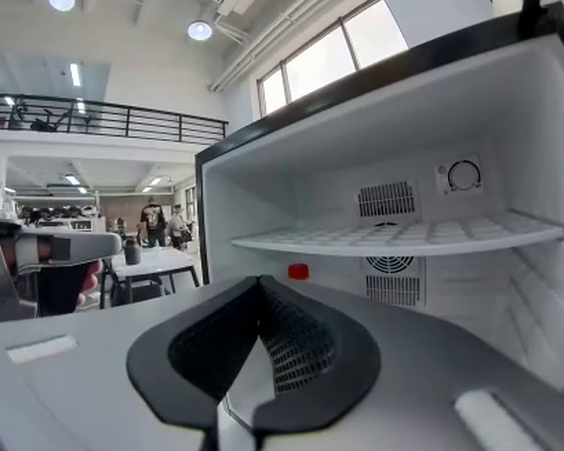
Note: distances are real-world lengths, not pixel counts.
The point at (295, 339) lies at a distance from the point at (138, 181) of about 6.2 meters.
Seen from the camera, the point at (262, 72) lies at a depth of 4.0 meters.
Of the point at (295, 339) and the point at (211, 95), the more remote from the camera is the point at (211, 95).
The estimated depth of the point at (388, 162) from the camera is 0.3 meters.
Checking the point at (86, 206) against the point at (138, 181), the farther from the camera turns out to be the point at (138, 181).
Taking depth into account, the point at (211, 95) and the point at (388, 162) are 5.6 meters apart.
